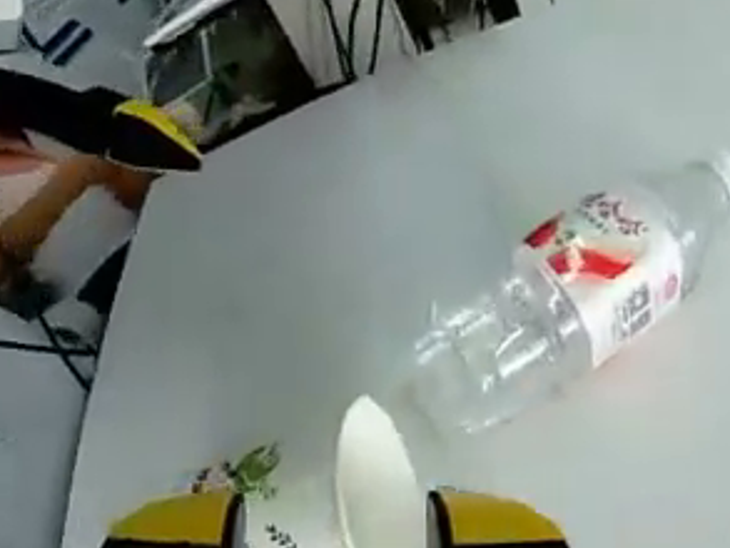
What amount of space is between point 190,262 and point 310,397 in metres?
0.174

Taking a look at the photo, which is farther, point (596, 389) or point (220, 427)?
point (220, 427)

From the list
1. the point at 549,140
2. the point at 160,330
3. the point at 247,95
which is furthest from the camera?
the point at 247,95

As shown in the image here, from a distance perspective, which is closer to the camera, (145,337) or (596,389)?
(596,389)

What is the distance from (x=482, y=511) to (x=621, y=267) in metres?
0.112

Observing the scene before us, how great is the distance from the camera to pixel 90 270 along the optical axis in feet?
2.496

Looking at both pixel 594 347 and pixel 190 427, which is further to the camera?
pixel 190 427

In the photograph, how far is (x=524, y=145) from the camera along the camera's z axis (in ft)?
1.024

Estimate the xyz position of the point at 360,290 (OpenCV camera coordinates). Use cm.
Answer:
(-0.3, 0.9, 28.9)

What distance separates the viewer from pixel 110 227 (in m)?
0.796

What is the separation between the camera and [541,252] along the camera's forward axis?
186 millimetres

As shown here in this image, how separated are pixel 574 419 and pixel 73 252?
0.802m

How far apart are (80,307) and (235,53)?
151.0 cm

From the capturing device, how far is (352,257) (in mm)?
309

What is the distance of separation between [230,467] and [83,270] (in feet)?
2.315

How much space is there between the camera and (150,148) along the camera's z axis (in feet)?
0.694

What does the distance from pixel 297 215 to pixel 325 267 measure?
0.063m

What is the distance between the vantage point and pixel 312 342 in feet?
0.913

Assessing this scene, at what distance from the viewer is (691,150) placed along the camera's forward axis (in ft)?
0.831

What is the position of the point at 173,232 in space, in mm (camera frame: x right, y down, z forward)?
(-158, -34, 415)

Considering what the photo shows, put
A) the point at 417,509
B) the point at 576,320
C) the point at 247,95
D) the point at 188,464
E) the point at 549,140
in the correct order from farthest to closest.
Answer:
the point at 247,95 → the point at 549,140 → the point at 188,464 → the point at 417,509 → the point at 576,320

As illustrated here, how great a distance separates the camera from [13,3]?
0.187 meters

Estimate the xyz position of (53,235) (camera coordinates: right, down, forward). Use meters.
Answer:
(-0.518, -0.061, 0.767)
